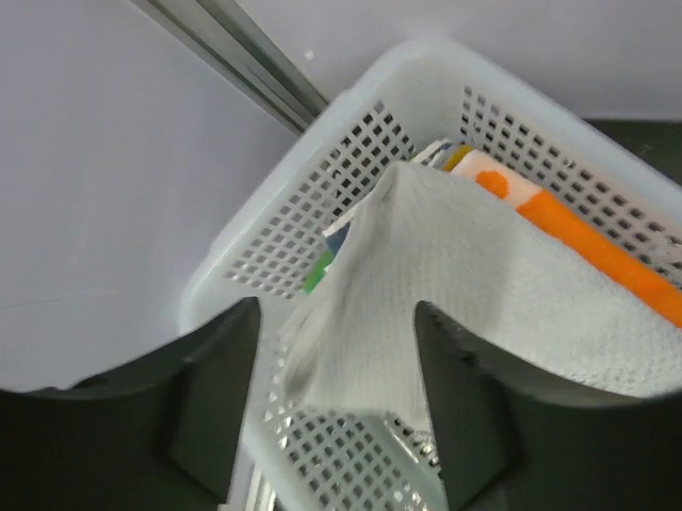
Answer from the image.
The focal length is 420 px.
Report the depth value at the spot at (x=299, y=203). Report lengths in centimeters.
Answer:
29.3 cm
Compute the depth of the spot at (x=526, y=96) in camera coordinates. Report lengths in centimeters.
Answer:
22.1 cm
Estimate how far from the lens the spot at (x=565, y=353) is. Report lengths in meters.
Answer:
0.211 m
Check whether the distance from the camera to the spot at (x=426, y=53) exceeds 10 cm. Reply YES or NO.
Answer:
YES
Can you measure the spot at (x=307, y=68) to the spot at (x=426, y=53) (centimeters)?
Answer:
10.6 cm
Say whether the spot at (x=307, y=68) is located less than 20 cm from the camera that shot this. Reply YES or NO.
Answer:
NO
